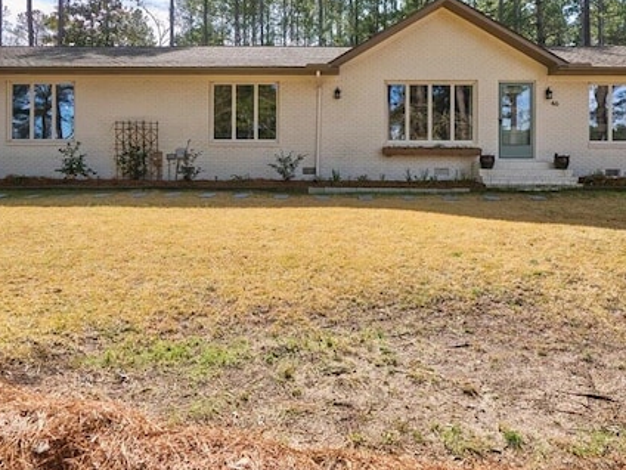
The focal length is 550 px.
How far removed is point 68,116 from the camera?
1343cm

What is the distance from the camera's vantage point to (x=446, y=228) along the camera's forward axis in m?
7.16

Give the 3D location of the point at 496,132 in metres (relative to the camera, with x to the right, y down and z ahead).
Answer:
(4.43, -2.49, 13.50)

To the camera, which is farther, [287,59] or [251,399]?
[287,59]

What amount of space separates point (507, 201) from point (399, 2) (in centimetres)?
2276

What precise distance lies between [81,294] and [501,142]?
39.0ft

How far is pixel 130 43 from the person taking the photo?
104ft

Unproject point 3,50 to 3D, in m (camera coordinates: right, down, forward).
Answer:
(-8.78, -5.21, 15.09)

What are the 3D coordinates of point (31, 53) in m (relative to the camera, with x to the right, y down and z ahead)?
(-7.73, -4.96, 14.64)

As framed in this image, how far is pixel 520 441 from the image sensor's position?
2.39 meters

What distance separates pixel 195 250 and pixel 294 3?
3216 cm

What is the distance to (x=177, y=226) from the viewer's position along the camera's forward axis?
282 inches

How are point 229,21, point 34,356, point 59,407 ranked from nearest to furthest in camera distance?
point 59,407, point 34,356, point 229,21

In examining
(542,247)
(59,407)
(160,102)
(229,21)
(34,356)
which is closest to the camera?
(59,407)

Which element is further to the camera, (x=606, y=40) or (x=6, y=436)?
(x=606, y=40)

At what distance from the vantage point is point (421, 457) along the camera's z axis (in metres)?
2.23

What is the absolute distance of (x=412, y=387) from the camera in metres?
2.88

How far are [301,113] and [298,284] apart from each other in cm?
961

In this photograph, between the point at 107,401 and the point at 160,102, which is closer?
the point at 107,401

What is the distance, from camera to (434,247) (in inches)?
233

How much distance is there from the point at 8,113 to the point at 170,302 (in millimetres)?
11883

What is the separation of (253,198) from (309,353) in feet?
25.3

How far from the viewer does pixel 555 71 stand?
13176 millimetres
